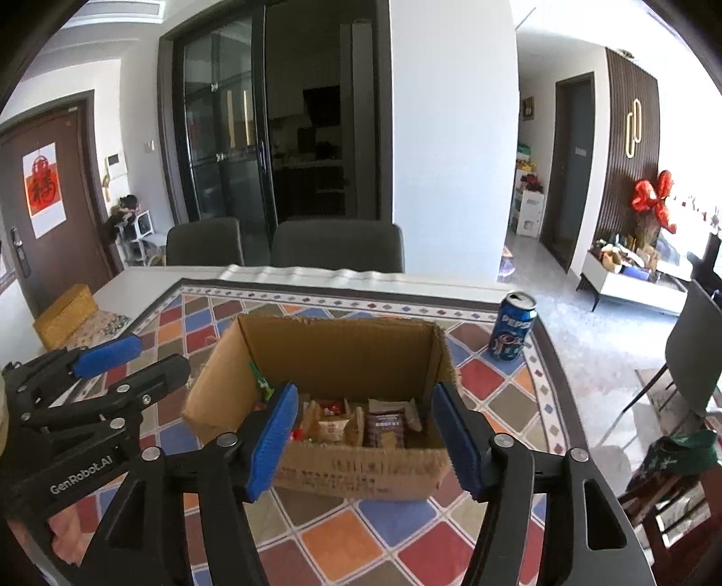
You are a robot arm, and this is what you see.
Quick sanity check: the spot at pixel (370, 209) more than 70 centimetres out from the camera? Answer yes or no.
yes
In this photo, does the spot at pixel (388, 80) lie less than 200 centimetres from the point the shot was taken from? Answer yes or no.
yes
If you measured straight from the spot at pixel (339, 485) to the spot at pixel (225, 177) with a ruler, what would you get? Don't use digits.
one hundred eighty-six centimetres
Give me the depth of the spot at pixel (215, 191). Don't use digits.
one hundred fifty-seven centimetres
